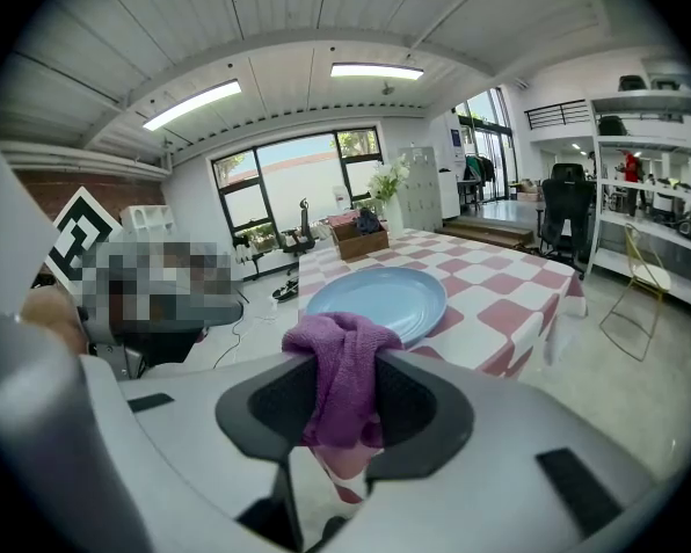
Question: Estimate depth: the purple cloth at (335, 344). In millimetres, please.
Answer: The depth of the purple cloth at (335, 344) is 99 mm.

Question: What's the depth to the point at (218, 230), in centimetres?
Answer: In camera coordinates, the point at (218, 230) has a depth of 286.1 cm.

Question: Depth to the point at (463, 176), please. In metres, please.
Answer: The range from the camera to the point at (463, 176) is 3.481 m.

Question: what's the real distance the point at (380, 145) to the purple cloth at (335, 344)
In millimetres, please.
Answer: distance from the point at (380, 145) to the purple cloth at (335, 344) is roughly 4168 mm

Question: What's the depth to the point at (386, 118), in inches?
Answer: The distance between the lens and the point at (386, 118) is 109.8 in.

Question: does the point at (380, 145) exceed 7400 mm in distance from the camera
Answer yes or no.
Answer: no

